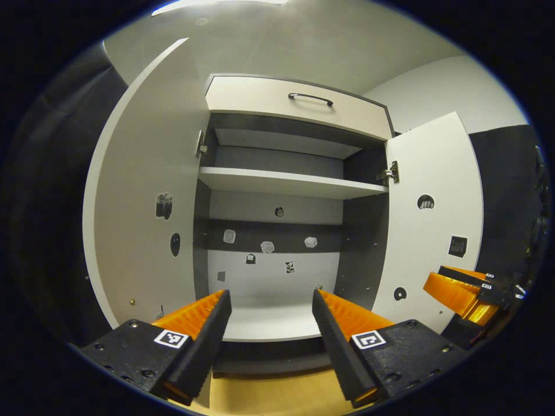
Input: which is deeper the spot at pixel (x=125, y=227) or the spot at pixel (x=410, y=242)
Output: spot at pixel (x=410, y=242)
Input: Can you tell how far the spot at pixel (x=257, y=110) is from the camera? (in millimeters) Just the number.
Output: 376
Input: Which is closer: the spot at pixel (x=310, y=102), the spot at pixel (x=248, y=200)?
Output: spot at pixel (x=310, y=102)
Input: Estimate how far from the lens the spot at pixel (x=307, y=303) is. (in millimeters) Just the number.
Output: 589
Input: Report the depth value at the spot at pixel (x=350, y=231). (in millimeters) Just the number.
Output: 627
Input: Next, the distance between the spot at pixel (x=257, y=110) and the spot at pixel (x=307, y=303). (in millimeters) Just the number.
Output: 708
